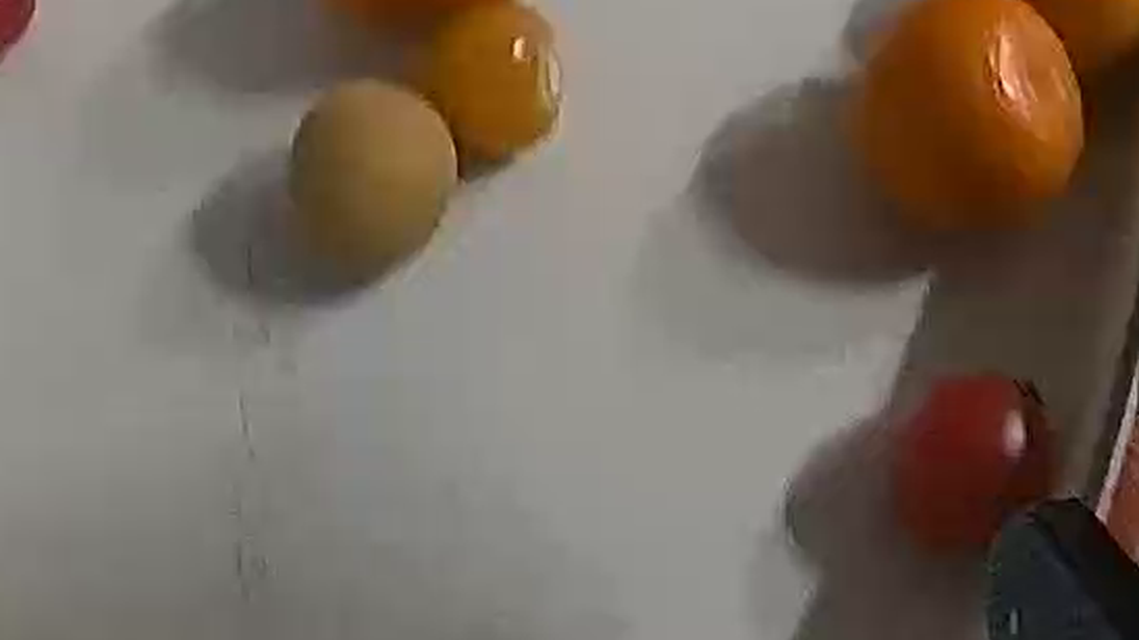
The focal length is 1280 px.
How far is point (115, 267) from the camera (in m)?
0.204
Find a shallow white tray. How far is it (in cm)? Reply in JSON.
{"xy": [398, 587], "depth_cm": 17.4}
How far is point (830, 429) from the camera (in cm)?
18.1
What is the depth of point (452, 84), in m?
0.197
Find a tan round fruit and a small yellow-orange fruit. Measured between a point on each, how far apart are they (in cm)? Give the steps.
Tan round fruit: pixel (371, 177), depth: about 18.5 cm
Small yellow-orange fruit: pixel (491, 77), depth: about 19.6 cm
Difference across the image: about 2.3 cm
Depth difference = 19.6 - 18.5 = 1.1 cm
Total distance = sqrt(difference across the image^2 + depth difference^2) = sqrt(2.3^2 + 1.1^2) = 2.5 cm
